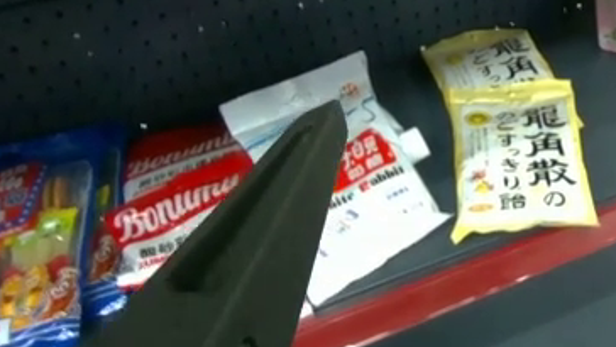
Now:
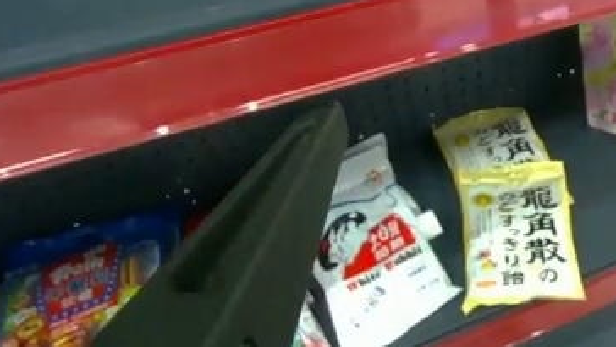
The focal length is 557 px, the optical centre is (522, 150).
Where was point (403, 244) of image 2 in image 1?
[381, 163]
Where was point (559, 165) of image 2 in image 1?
[566, 83]
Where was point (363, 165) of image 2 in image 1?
[337, 77]
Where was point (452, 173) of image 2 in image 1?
[443, 93]
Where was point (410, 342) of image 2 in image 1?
[389, 275]
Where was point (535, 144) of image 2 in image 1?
[538, 63]
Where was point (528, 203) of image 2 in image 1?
[531, 123]
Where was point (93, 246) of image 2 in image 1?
[12, 166]
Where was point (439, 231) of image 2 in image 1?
[425, 153]
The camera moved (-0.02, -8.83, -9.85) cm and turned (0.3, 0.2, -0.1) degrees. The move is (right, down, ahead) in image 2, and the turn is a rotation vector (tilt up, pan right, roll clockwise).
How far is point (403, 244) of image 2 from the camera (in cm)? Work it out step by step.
Same point in image 1: (381, 163)
Lens distortion: small
With the camera's turn undone = (381, 163) rotated by (-0.3, -0.2, 0.1) degrees = (379, 166)
Disparity in y = 166 - 244 = -78 px
Pixels from centre = 166 - 150 = 16 px
Depth = (focal length * move down - pixels from centre * move ahead) / disparity = (557 * (-8.83) - 16 * (-9.85)) / (-78) = (-4918.31 - (-157.6)) / (-78) = -4760.71 / (-78) = 61.0 cm
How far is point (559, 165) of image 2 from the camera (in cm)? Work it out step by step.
Same point in image 1: (566, 83)
Lens distortion: small
With the camera's turn undone = (566, 83) rotated by (-0.3, -0.2, 0.1) degrees = (564, 86)
Disparity in y = 86 - 165 = -79 px
Pixels from centre = 86 - 150 = -64 px
Depth = (focal length * move down - pixels from centre * move ahead) / disparity = (557 * (-8.83) - (-64) * (-9.85)) / (-79) = (-4918.31 - 630.4) / (-79) = -5548.71 / (-79) = 70.2 cm
